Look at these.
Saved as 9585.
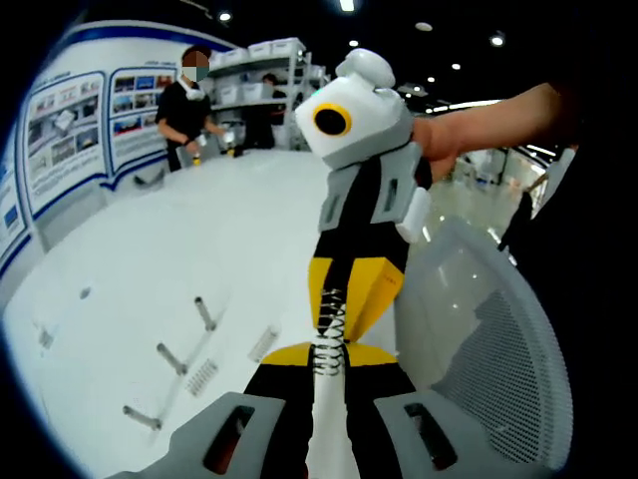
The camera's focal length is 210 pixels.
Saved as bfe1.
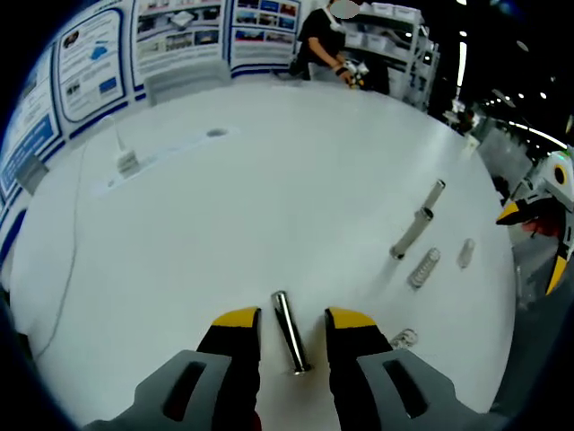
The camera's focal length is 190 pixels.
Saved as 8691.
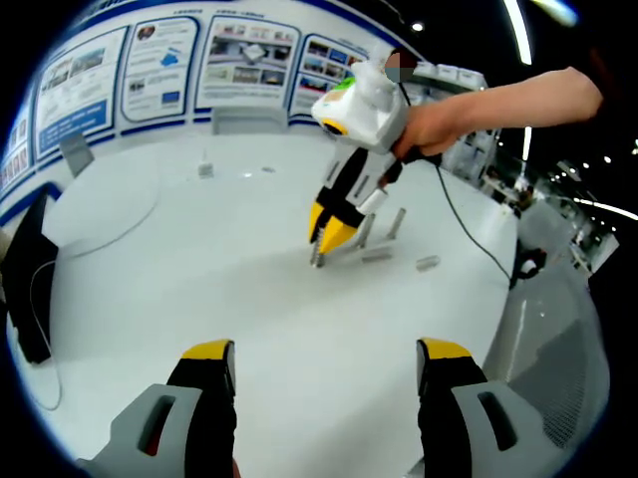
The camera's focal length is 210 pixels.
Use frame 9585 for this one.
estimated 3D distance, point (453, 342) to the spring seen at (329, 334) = 19.8 centimeters
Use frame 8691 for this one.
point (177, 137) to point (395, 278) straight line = 217.4 centimeters
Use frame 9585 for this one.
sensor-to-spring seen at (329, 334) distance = 11.0 centimeters
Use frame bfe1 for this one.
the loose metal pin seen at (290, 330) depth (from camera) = 10.9 centimeters
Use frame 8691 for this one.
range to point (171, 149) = 57.9 centimeters
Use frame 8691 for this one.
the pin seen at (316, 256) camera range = 25.7 centimeters
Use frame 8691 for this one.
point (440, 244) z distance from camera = 39.4 centimeters
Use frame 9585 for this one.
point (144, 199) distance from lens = 63.8 centimeters
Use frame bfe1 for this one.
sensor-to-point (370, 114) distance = 52.4 centimeters
